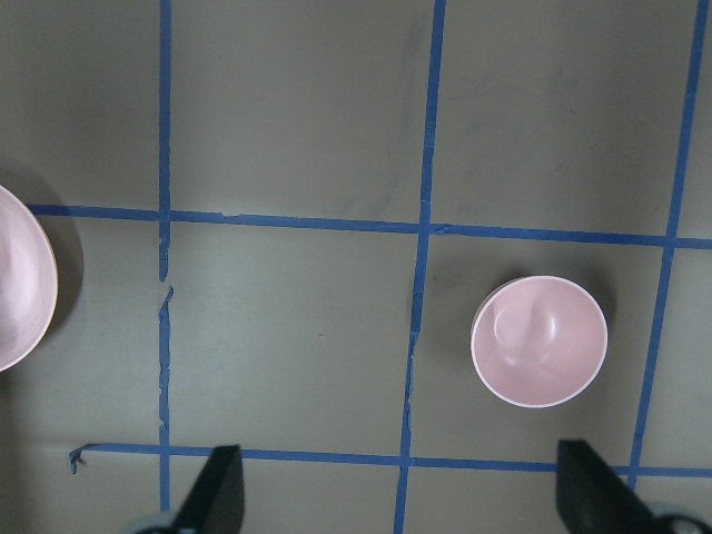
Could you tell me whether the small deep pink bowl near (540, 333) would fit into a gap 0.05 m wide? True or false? false
